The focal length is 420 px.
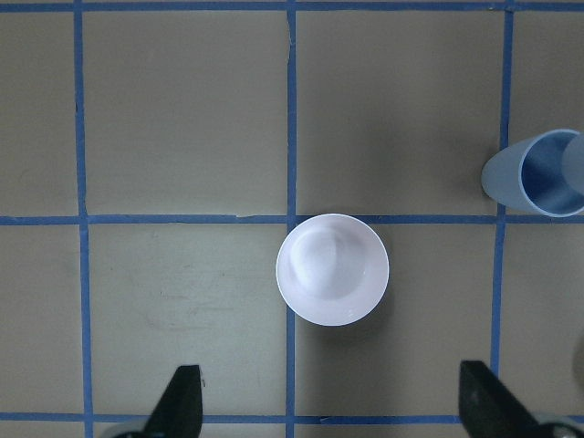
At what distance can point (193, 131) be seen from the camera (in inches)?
19.02

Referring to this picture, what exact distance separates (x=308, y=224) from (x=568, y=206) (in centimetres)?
25.2

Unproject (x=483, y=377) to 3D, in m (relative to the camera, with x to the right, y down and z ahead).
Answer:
(0.058, 0.049, 0.131)

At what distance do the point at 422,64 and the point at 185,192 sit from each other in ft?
1.004

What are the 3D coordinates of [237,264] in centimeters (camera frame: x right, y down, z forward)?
(-6.6, 5.1, 49.3)

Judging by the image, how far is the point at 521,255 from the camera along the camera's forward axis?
1.608 ft

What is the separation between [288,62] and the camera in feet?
1.565

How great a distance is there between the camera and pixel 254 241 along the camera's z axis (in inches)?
19.33

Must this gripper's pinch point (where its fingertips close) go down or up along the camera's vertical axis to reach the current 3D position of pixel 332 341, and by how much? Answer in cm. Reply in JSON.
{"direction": "down", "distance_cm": 8.5}

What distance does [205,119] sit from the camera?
1.582 ft

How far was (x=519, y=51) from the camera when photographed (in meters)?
0.474

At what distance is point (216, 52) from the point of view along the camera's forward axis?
477 millimetres

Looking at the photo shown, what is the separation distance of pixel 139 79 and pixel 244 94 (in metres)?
0.120

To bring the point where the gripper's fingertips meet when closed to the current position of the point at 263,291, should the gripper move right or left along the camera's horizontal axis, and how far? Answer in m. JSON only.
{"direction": "left", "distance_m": 0.049}

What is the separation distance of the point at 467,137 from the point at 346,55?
16.6 cm

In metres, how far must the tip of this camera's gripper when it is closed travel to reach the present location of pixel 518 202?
0.322

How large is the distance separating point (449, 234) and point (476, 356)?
148 millimetres

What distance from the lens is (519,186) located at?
0.383m

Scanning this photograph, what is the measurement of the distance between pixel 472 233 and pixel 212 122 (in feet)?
1.065

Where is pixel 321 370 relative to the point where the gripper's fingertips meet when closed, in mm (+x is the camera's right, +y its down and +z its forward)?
(20, 120, 340)

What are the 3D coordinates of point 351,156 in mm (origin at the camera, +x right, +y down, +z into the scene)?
(66, -73, 484)

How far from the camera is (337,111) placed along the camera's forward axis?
480 mm
